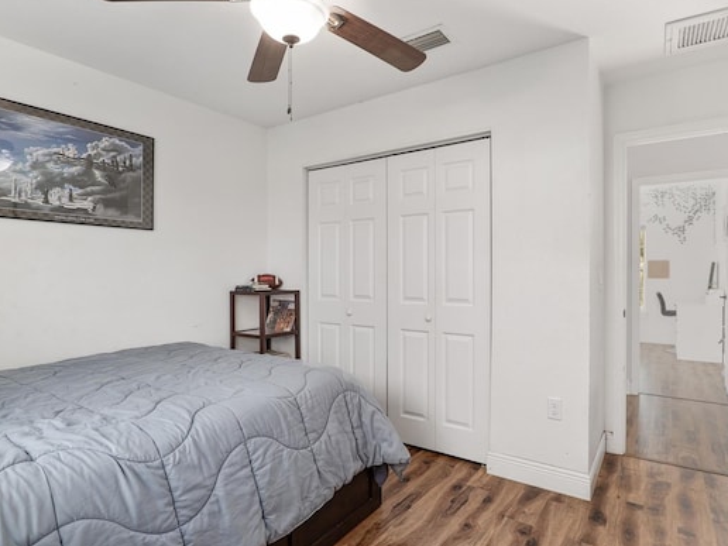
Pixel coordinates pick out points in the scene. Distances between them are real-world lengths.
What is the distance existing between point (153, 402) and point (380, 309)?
1.80 metres

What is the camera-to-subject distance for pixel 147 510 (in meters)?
1.21

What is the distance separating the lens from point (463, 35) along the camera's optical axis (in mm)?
2243

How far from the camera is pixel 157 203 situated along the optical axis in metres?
3.00

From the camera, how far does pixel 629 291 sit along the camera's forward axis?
12.5 feet

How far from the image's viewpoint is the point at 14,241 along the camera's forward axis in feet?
7.79

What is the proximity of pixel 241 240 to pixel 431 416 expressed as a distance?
2.04 meters

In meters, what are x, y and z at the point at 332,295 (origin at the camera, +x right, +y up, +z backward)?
(-0.25, -0.18, -3.42)

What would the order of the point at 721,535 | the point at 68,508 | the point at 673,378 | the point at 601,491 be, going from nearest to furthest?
the point at 68,508 < the point at 721,535 < the point at 601,491 < the point at 673,378

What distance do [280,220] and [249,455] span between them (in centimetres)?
247

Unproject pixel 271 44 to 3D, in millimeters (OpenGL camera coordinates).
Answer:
(-348, 867, -1621)

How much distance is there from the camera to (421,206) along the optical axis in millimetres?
2912

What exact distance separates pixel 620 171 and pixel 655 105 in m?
0.45

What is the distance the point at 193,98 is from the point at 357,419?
8.31ft

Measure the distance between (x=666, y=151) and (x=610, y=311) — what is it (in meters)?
1.99

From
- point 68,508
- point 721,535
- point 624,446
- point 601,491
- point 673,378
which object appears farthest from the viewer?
point 673,378

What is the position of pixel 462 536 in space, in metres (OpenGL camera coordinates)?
(0.46, -1.22, -1.97)

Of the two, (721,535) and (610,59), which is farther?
(610,59)

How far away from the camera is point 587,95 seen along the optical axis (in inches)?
88.9

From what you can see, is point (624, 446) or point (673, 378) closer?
point (624, 446)

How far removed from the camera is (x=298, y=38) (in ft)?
4.54

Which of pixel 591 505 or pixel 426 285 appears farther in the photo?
pixel 426 285

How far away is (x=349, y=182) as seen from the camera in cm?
330
